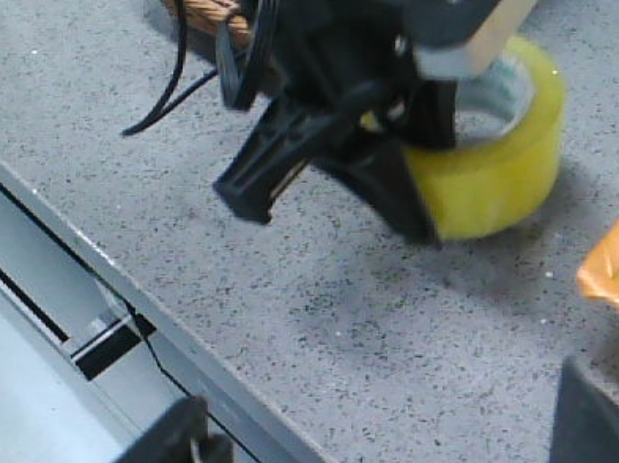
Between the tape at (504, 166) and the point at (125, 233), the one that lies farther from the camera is the point at (125, 233).
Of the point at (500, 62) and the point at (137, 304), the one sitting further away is the point at (137, 304).
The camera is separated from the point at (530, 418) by 34.2 centimeters.
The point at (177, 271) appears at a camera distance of 42.5 centimeters.
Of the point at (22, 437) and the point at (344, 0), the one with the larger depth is the point at (22, 437).
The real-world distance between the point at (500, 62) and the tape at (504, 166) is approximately 5.7 centimeters.
